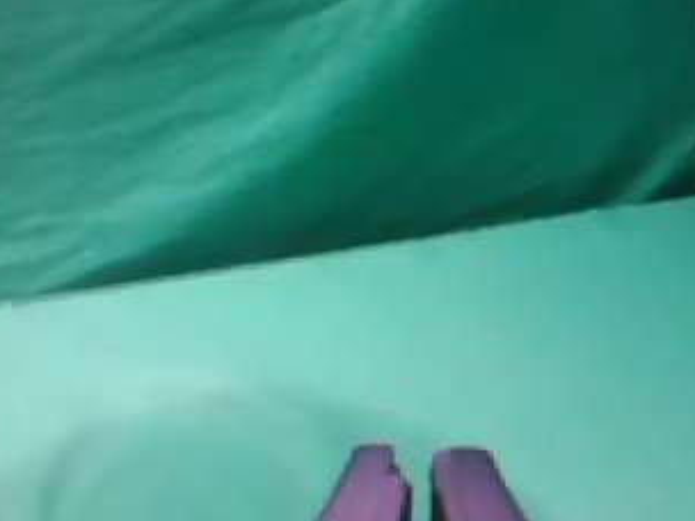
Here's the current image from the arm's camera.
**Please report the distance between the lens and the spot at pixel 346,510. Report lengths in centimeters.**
Approx. 10.1 centimeters

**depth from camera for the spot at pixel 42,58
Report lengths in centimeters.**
Approx. 67.9 centimeters

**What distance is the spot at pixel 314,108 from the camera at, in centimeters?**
Approx. 67.1 centimeters

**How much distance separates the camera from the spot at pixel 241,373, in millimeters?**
Approx. 595 millimeters

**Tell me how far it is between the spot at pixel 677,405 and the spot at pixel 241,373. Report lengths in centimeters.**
Approx. 22.4 centimeters

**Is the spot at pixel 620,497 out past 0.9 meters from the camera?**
No

